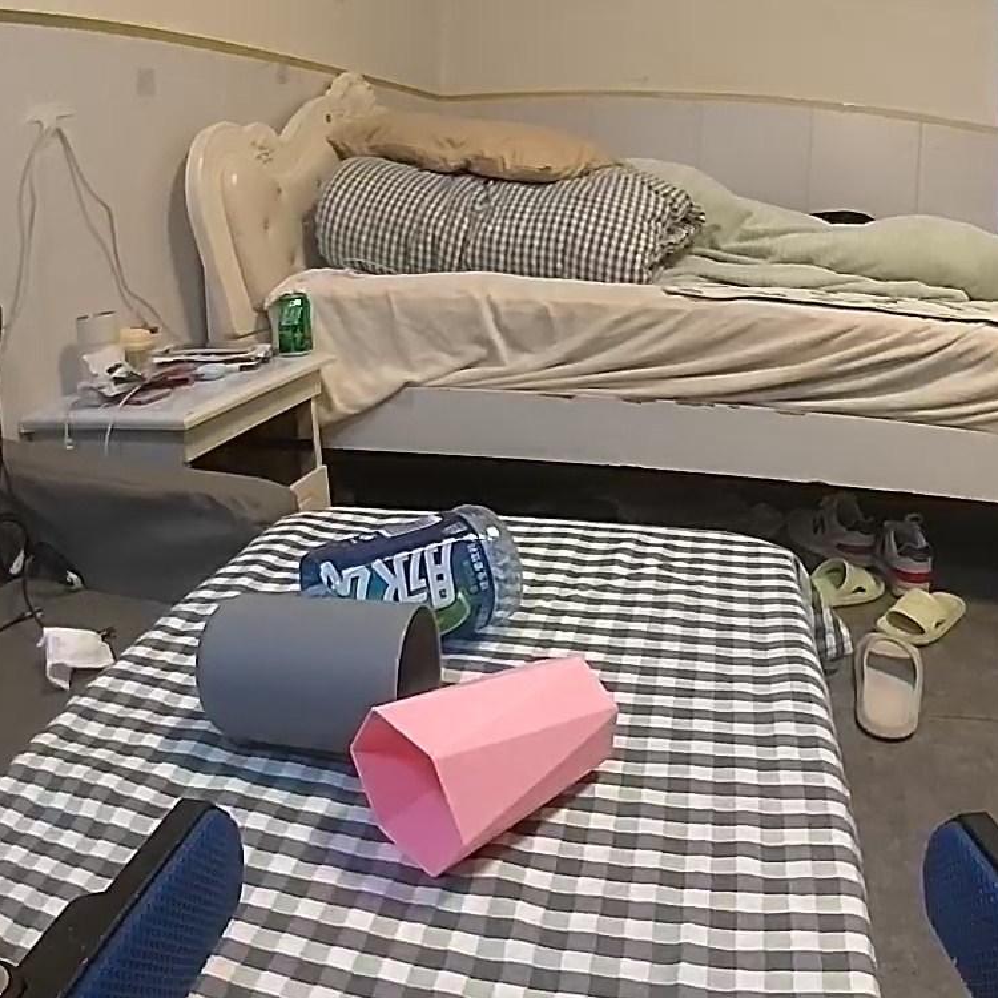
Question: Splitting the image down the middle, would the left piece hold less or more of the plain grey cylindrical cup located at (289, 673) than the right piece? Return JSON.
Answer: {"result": "more"}

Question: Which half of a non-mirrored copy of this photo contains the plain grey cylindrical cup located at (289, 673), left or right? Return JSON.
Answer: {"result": "left"}

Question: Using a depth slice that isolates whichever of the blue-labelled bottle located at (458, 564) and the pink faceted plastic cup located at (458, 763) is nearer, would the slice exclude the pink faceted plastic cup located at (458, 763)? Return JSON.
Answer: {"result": "no"}

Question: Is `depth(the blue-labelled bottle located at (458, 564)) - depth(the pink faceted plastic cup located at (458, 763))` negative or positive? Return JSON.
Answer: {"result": "positive"}

